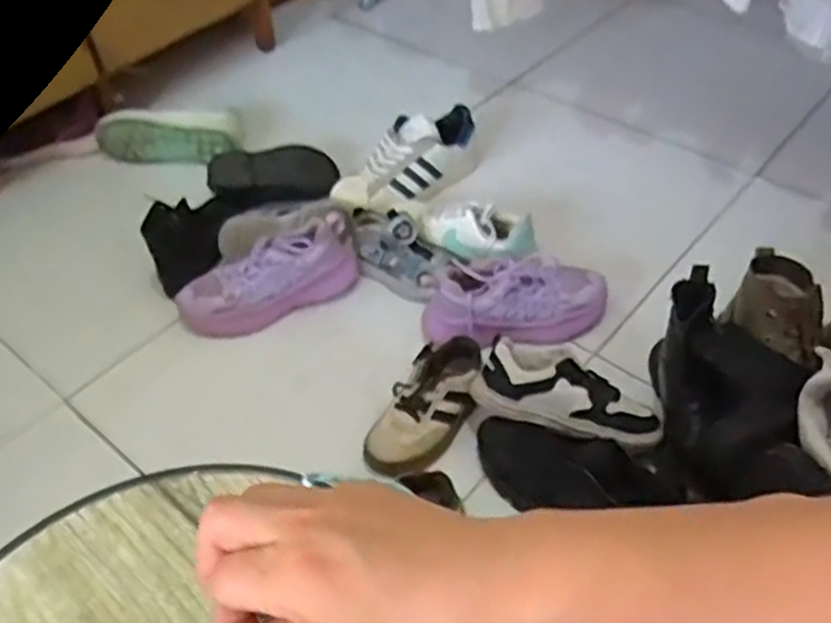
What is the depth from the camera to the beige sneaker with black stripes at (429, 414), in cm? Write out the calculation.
Edges: (473, 340), (381, 474)
Physical size parallel to the image plane ≈ 19.9 cm
Apparent size = sqrt((473 - 381)^2 + (474 - 340)^2) = 163 px
Focal length ≈ 760 px
Depth = focal length * physical size / apparent size = 760 * 19.9 / 163 = 92.8 cm
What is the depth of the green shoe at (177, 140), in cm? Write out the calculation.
Edges: (94, 134), (242, 136)
Physical size parallel to the image plane ≈ 26.0 cm
Apparent size = sqrt((242 - 94)^2 + (136 - 134)^2) = 148 px
Depth = focal length * physical size / apparent size = 760 * 26.0 / 148 = 133.5 cm
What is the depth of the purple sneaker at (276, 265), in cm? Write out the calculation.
Edges: (177, 307), (355, 249)
Physical size parallel to the image plane ≈ 26.3 cm
Apparent size = sqrt((355 - 177)^2 + (307 - 249)^2) = 187 px
Depth = focal length * physical size / apparent size = 760 * 26.3 / 187 = 106.9 cm
